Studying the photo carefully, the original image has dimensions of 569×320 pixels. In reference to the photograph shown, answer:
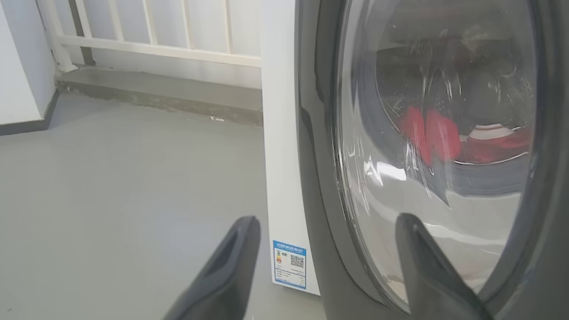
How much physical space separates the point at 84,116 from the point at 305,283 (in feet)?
3.457

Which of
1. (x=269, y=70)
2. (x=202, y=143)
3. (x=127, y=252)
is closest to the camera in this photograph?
(x=269, y=70)

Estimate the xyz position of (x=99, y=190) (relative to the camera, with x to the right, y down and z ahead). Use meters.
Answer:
(-0.445, 0.077, 0.900)

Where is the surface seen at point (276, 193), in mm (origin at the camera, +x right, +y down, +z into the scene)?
(-11, 55, 563)

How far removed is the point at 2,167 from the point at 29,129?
0.252m

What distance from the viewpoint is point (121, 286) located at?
2.119ft

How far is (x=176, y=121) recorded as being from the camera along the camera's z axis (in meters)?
1.254

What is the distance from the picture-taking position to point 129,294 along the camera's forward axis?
632 millimetres

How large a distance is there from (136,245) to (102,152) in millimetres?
441

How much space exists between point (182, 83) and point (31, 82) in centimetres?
47.3

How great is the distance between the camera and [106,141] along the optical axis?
1.133 metres

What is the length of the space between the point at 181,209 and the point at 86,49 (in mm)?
1031

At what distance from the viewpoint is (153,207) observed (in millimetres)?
844

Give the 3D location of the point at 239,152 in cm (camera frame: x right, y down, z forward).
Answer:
(-13.1, -1.9, 108.5)

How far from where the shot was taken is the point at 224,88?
4.615 feet

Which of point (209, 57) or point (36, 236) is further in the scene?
point (209, 57)

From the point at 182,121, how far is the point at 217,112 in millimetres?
118

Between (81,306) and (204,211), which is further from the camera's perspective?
(204,211)

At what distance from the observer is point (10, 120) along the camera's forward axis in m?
1.246

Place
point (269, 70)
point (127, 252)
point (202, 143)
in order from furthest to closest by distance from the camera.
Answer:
point (202, 143) → point (127, 252) → point (269, 70)

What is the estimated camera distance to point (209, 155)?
1061 millimetres

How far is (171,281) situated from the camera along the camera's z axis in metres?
0.656
